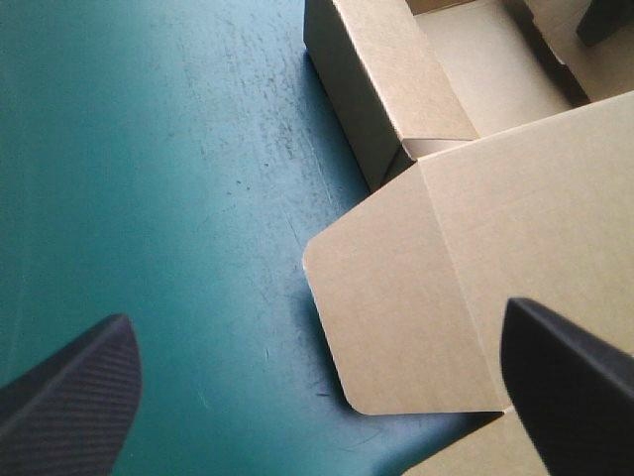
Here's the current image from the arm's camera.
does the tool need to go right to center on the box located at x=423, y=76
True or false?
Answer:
True.
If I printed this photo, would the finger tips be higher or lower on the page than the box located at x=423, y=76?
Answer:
Lower.
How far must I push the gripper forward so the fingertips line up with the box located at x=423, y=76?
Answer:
Around 29.7 cm.
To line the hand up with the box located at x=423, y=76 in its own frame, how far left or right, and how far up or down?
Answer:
8.8 cm to the right / 3.6 cm up.
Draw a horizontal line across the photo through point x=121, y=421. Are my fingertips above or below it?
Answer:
Above.
